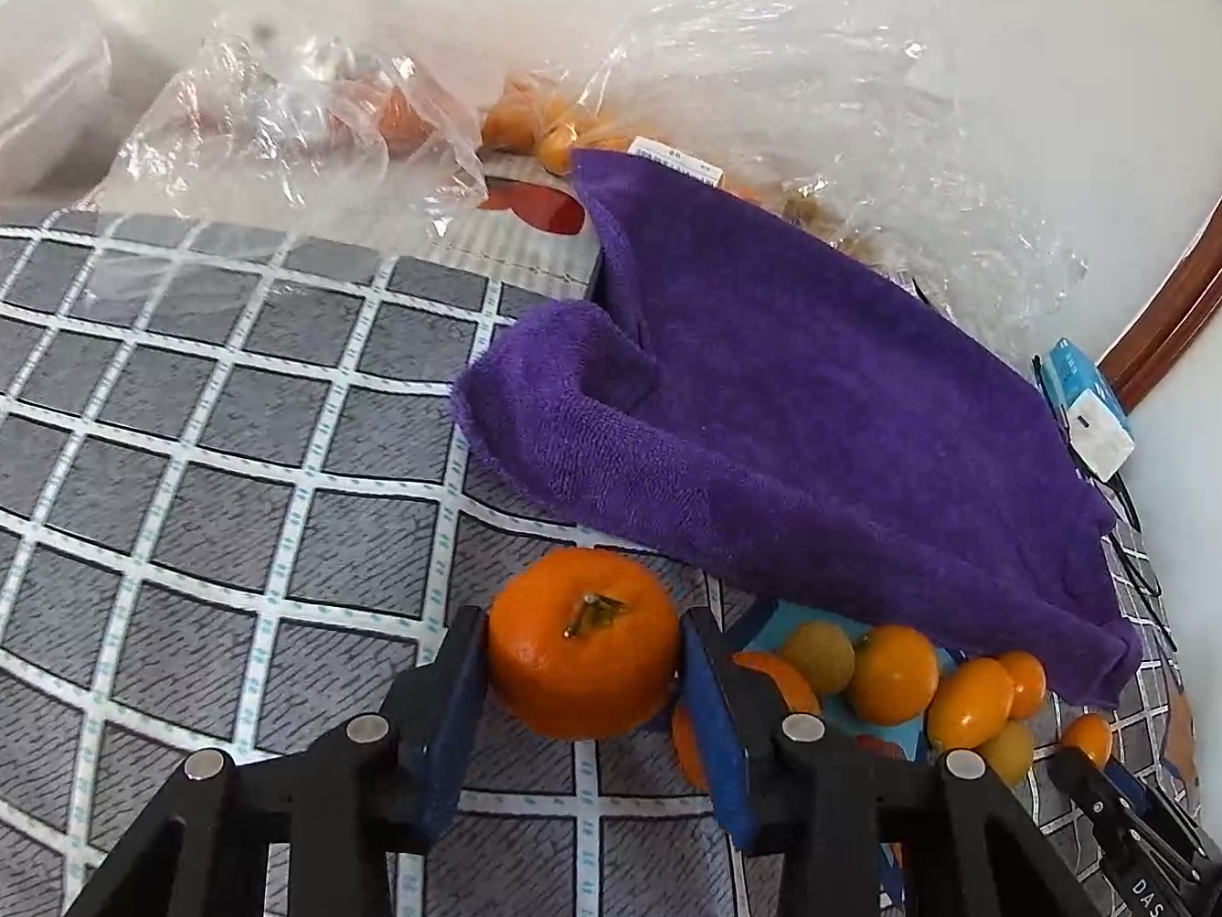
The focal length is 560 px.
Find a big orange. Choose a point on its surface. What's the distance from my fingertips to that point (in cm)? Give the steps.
Where the fingertips would meet: pixel (581, 624), depth ≈ 13.1 cm
Big orange: pixel (584, 629), depth ≈ 10.1 cm
Ahead = object depth - fingertip depth = 10.1 - 13.1 = -3.0 cm
Right of the fingertips ≈ 0.1 cm
Down from the fingertips ≈ -0.7 cm
Distance = √(ahead² + right² + down²) = √((-3.0)² + 0.1² + (-0.7)²) = 3.1 cm
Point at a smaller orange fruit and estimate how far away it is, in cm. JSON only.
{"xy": [1026, 671], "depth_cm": 16.2}
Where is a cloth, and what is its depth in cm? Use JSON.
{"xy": [762, 410], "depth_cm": 21.9}
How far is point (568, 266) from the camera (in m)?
0.249
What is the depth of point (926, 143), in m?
0.311
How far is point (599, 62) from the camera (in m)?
0.280
